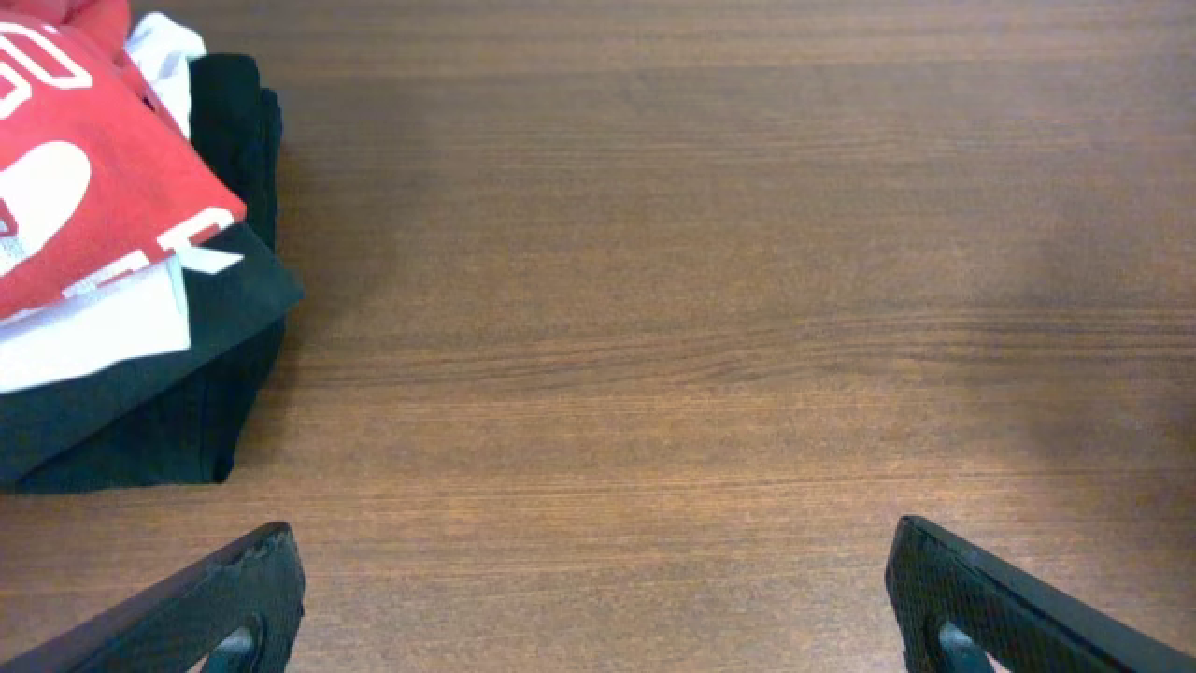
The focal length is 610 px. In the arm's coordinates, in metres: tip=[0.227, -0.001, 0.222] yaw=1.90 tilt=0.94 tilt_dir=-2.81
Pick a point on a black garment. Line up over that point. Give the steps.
Black garment: pixel (81, 447)
Where the gripper would land: (594, 623)
Gap right in the image ~ -0.252 m
Gap up in the image ~ 0.071 m
Image right, in the arm's axes = (cos(yaw), sin(yaw)) = (cos(1.90), sin(1.90)) = (-0.323, 0.946)
Image up, in the arm's axes = (-sin(yaw), cos(yaw)) = (-0.946, -0.323)
Move = gap right * image right + gap up * image up = -0.252 * (-0.323, 0.946) + 0.071 * (-0.946, -0.323) = (0.014, -0.261) m
New position = tip + move = (0.227, -0.001) + (0.014, -0.261) = (0.241, -0.262) m
Length of the move = sqrt(0.014**2 + (-0.261)**2) = 0.261 m
Lined up before moving (within 0.02 m)? 0.261 >= 0.02, so no
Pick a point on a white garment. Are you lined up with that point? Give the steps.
White garment: pixel (122, 324)
Where the gripper would land: (594, 623)
Gap right in the image ~ -0.214 m
Gap up in the image ~ 0.114 m
Image right, in the arm's axes = (cos(yaw), sin(yaw)) = (cos(1.90), sin(1.90)) = (-0.323, 0.946)
Image up, in the arm's axes = (-sin(yaw), cos(yaw)) = (-0.946, -0.323)
Move = gap right * image right + gap up * image up = -0.214 * (-0.323, 0.946) + 0.114 * (-0.946, -0.323) = (-0.039, -0.239) m
New position = tip + move = (0.227, -0.001) + (-0.039, -0.239) = (0.188, -0.240) m
Length of the move = sqrt((-0.039)**2 + (-0.239)**2) = 0.242 m
Lined up (within 0.02 m)? 0.242 >= 0.02, so no
